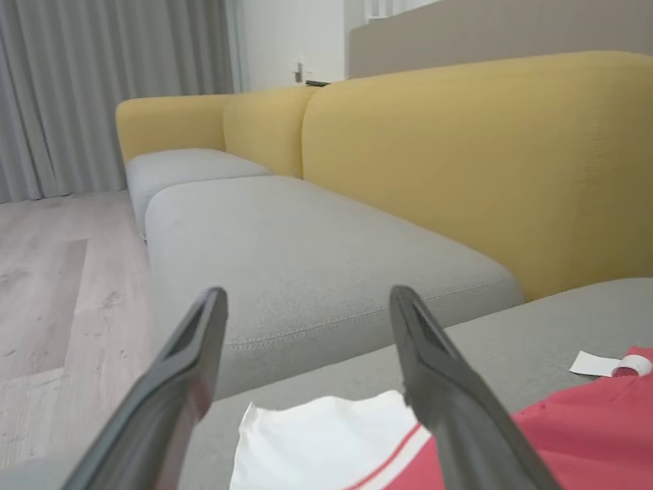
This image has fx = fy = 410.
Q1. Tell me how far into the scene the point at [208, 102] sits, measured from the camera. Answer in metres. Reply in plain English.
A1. From the viewpoint of this photo, the point at [208, 102] is 2.566m away.

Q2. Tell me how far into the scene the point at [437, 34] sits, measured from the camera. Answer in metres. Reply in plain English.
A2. From the viewpoint of this photo, the point at [437, 34] is 1.314m away.

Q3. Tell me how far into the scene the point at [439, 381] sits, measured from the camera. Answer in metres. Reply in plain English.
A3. From the viewpoint of this photo, the point at [439, 381] is 0.076m away.

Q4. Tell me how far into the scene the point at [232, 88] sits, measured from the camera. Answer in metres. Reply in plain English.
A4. From the viewpoint of this photo, the point at [232, 88] is 3.458m away.

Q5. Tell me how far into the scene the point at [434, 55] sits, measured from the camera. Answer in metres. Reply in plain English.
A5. From the viewpoint of this photo, the point at [434, 55] is 1.339m away.

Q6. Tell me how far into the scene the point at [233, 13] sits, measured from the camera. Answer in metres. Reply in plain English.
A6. From the viewpoint of this photo, the point at [233, 13] is 3.120m away.

